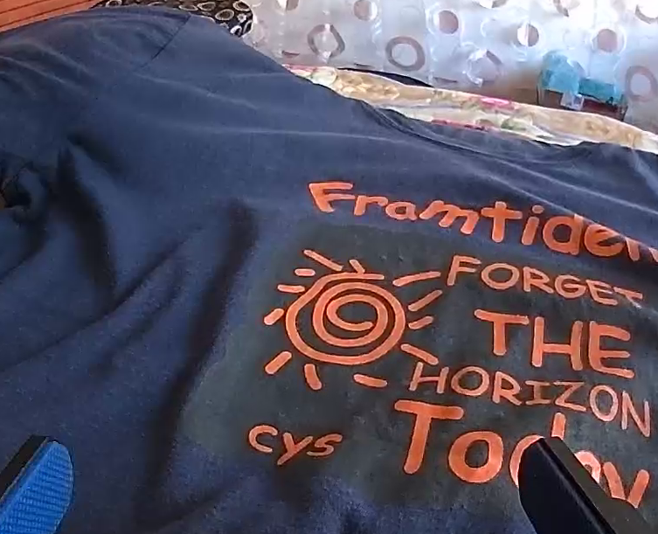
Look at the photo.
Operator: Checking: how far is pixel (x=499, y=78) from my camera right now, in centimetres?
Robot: Approx. 194.0 cm.
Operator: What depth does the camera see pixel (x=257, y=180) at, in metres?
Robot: Approx. 0.379 m.
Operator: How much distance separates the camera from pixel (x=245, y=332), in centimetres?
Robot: Approx. 26.0 cm.
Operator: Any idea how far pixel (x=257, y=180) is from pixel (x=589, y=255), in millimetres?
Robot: Approx. 224 mm.
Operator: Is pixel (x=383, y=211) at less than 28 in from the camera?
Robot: Yes.
